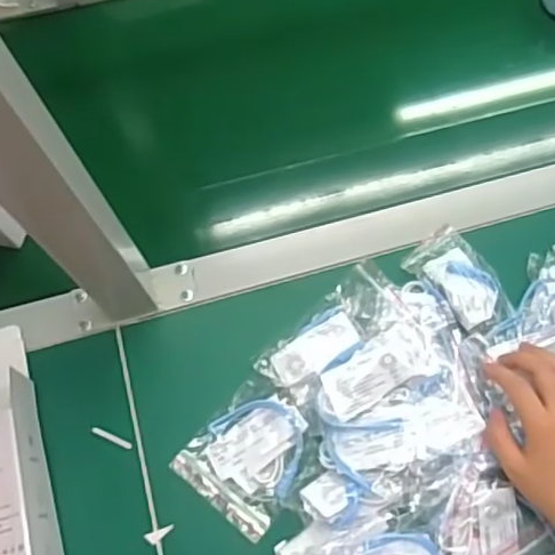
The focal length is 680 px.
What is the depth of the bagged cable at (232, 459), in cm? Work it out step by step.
Edge pixels: (298, 408), (209, 504)
Actual size: about 10.1 cm
Size in pixels = sqrt((298 - 209)^2 + (504 - 408)^2) = 131 px
Depth = focal length * actual size / size in pixels = 680 * 10.1 / 131 = 52.4 cm
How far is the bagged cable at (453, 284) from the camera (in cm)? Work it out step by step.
Edge pixels: (423, 242), (500, 323)
Actual size: about 9.4 cm
Size in pixels = sqrt((500 - 423)^2 + (323 - 242)^2) = 112 px
Depth = focal length * actual size / size in pixels = 680 * 9.4 / 112 = 57.1 cm
